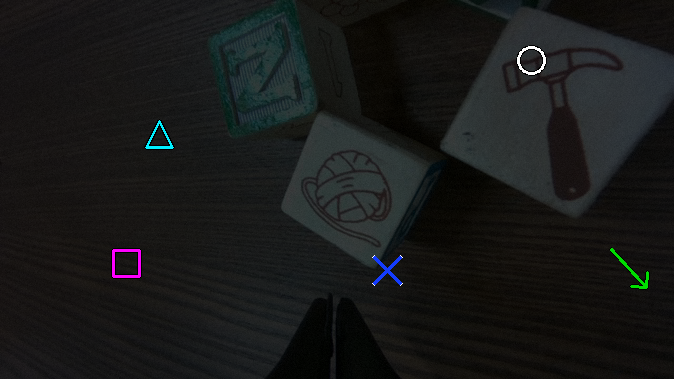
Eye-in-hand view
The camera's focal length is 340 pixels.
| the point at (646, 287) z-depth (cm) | 8 |
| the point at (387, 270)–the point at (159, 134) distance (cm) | 12 |
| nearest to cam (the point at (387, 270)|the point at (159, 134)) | point at (387, 270) |
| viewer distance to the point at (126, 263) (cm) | 18 |
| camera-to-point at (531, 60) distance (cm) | 6 |
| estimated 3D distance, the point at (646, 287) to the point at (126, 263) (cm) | 21 |
